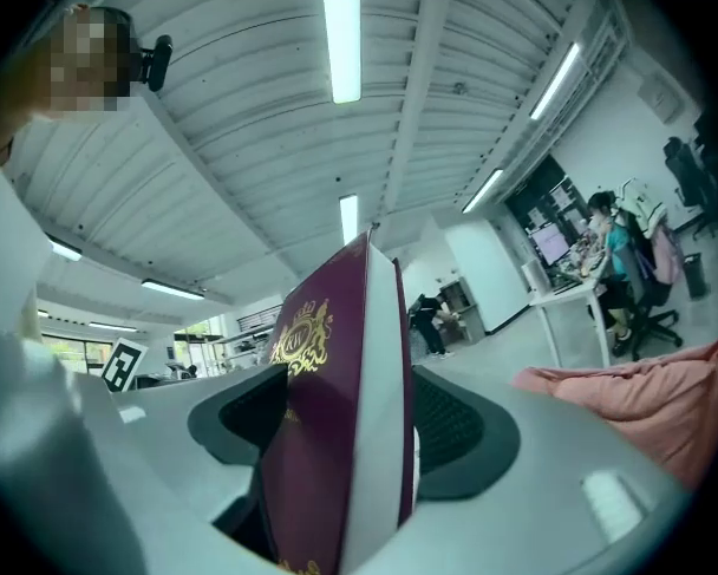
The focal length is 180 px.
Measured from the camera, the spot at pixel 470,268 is 3.37 meters away.
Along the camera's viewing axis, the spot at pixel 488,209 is 3.78 meters out.
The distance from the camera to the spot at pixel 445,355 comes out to 3.17 meters.
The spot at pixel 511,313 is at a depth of 3.14 meters.
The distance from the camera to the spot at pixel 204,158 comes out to 1.03 meters.
